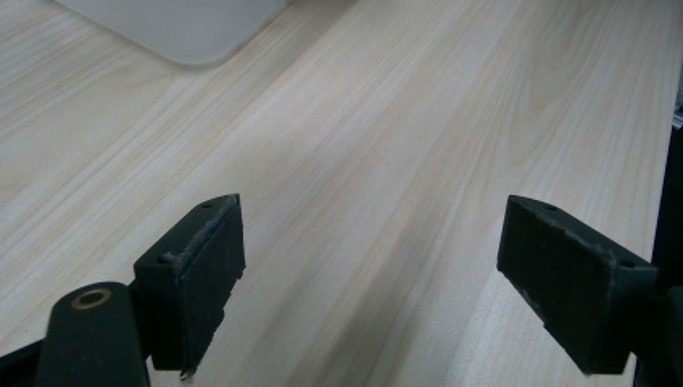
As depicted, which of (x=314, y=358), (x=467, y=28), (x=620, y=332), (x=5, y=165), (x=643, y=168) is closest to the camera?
(x=620, y=332)

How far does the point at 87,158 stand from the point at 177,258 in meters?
0.122

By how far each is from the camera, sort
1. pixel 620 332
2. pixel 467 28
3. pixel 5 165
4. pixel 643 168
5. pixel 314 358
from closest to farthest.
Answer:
pixel 620 332
pixel 314 358
pixel 5 165
pixel 643 168
pixel 467 28

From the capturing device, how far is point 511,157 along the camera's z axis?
0.172 m

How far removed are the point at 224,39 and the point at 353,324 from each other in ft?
0.527

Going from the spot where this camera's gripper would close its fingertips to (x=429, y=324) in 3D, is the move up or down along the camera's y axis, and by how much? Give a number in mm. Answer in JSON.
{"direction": "down", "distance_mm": 42}

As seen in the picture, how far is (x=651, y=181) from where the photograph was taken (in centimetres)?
17.2

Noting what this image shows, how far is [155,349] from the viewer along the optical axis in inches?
2.54

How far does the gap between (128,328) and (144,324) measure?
12 mm

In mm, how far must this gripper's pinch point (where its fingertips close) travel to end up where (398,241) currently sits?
37

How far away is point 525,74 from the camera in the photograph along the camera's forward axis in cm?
20.1

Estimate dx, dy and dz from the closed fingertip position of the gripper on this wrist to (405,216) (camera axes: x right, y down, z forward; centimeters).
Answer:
(1.8, 0.2, 3.8)

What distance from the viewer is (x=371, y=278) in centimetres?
13.8

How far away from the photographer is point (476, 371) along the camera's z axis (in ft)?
0.409

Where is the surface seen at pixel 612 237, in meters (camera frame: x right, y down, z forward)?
(0.121, 0.020, 0.155)

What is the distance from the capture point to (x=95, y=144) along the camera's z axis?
0.154 m

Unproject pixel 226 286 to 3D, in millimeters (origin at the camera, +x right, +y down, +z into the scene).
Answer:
(-27, 21, 81)

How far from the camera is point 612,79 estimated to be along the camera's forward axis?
206mm

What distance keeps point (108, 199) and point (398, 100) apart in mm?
141

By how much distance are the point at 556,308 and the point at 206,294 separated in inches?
2.92

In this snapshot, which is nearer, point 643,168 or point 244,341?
point 244,341

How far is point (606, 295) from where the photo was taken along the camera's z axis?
0.063 meters

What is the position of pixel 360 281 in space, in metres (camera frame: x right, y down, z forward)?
(0.007, 0.034, 0.136)

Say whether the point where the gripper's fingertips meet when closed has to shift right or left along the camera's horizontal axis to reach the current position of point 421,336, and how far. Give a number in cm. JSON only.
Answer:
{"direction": "right", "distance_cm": 2.0}

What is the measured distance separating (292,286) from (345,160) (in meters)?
0.062

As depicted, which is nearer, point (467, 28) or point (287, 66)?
point (287, 66)
